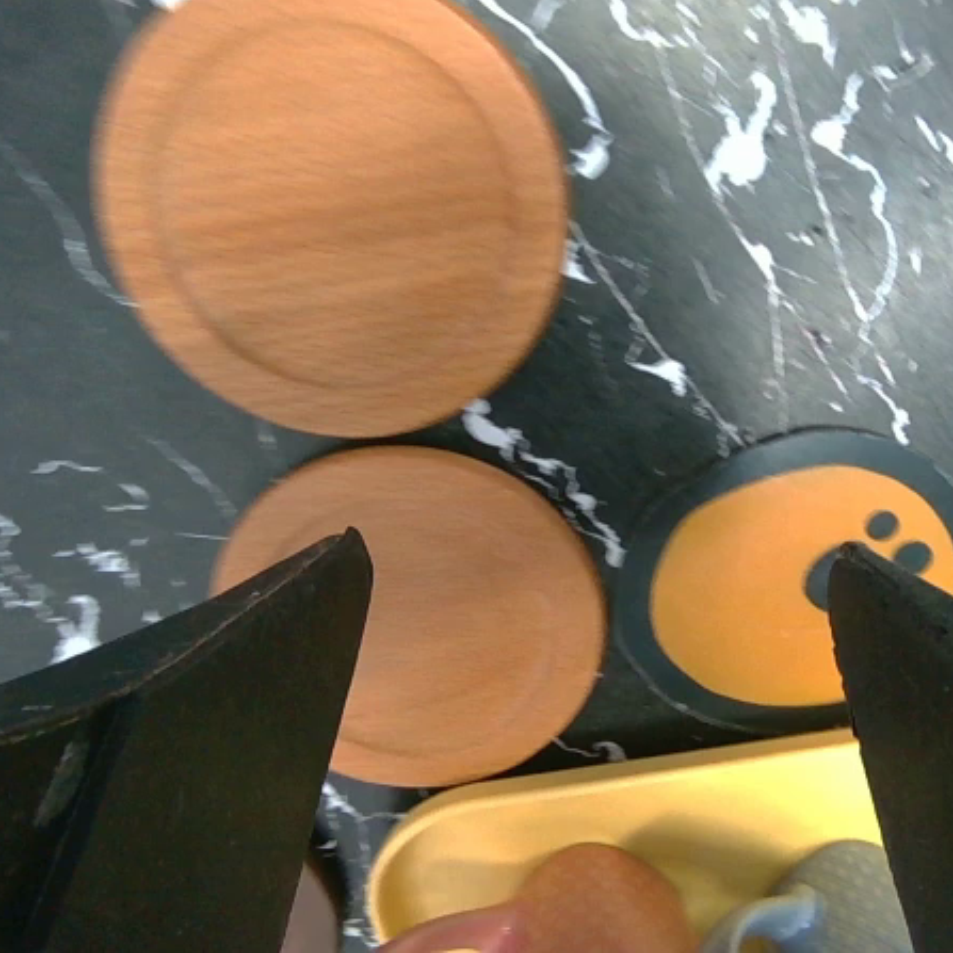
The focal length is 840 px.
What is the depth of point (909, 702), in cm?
10.6
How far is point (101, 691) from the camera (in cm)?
7.7
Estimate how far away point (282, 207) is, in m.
0.161
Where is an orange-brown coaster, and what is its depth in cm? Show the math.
Position in the image: (719, 595)
Edge pixels: (664, 694), (915, 454)
Size in pixels = √((915 − 664)² + (694 − 454)²) = 347 px
Actual size ≈ 8.4 cm
Depth = focal length × actual size / size in pixels = 840 × 8.4 / 347 = 20.3 cm
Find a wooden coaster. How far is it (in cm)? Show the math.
Position in the image: (331, 180)
Edge pixels: (140, 301), (535, 91)
Size in pixels = √((535 − 140)² + (301 − 91)²) = 447 px
Actual size ≈ 8.8 cm
Depth = focal length × actual size / size in pixels = 840 × 8.8 / 447 = 16.5 cm
